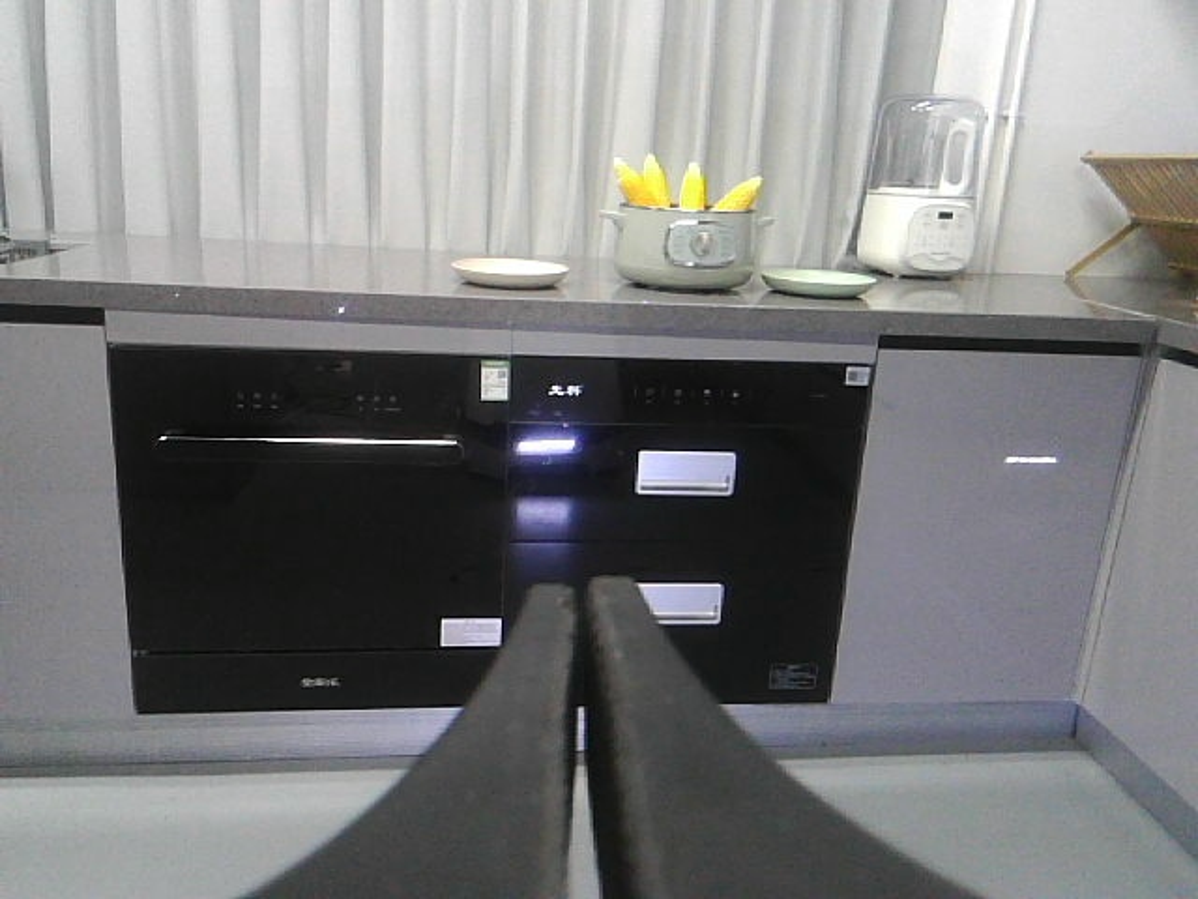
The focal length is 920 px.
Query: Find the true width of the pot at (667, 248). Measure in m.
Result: 0.13 meters
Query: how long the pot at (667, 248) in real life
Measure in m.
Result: 0.23 meters
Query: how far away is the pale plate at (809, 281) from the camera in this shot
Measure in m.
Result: 1.55 meters
